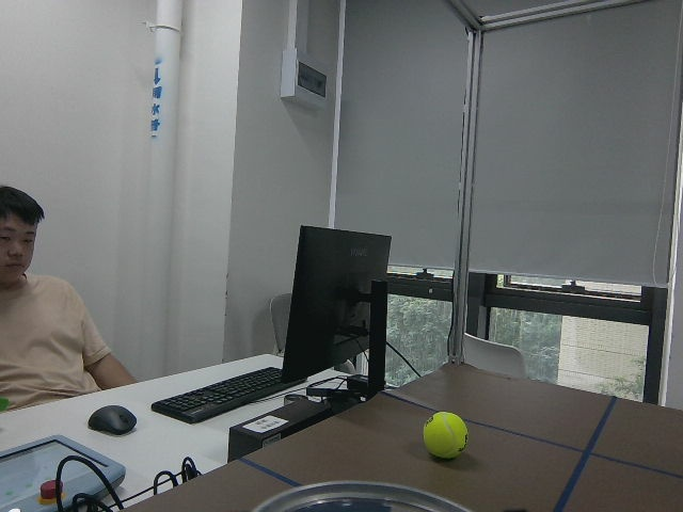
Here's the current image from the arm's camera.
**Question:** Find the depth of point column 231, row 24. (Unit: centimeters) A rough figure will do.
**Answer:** 222

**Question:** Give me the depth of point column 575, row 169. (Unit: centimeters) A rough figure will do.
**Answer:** 225

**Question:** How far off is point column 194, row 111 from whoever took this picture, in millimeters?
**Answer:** 2310

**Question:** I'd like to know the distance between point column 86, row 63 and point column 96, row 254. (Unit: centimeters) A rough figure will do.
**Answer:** 84

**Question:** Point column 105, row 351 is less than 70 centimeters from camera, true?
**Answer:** nope

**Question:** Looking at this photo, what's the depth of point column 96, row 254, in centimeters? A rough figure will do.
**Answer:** 223

